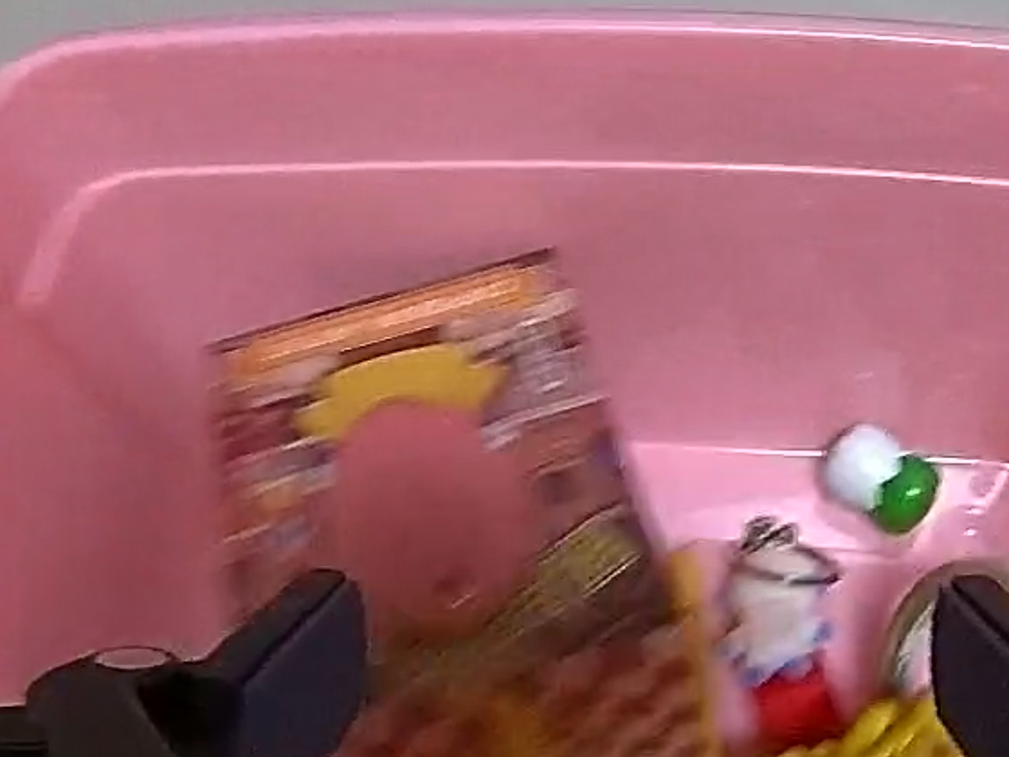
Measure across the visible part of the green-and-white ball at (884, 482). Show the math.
Physical span ~ 3.2 cm
Opposite edges: (827, 448), (930, 510)
Span in pixels = sqrt((930 - 827)**2 + (510 - 448)**2) = 120 px
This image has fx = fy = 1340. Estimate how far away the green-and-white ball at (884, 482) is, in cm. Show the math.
Depth = focal length * physical span / span in pixels = 1340 * 3.2 / 120 = 35.7 cm
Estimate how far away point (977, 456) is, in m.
0.359
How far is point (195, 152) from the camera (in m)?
0.274
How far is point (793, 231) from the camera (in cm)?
29.0
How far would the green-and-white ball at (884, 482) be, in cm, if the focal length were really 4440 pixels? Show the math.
Depth = focal length * physical span / span in pixels = 4440 * 3.2 / 120 = 118.4 cm
